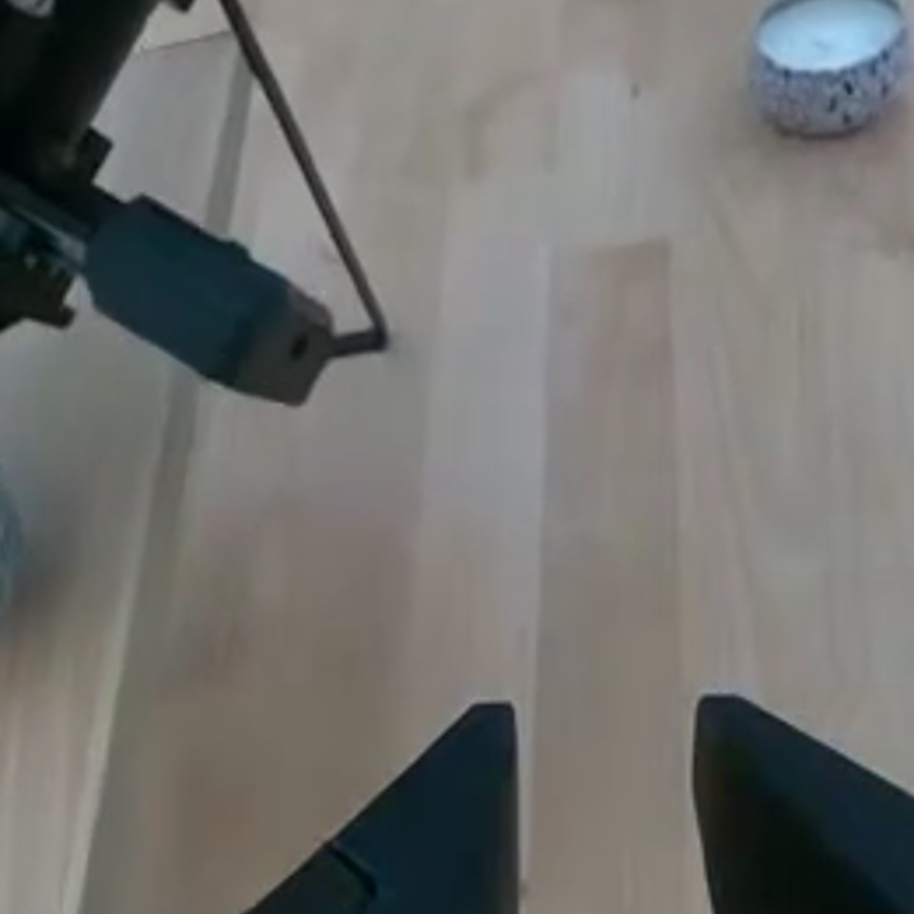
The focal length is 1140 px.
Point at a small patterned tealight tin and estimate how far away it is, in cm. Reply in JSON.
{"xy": [835, 26], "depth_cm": 44.6}
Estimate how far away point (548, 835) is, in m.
0.344
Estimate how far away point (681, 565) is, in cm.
37.9
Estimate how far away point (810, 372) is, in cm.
40.6
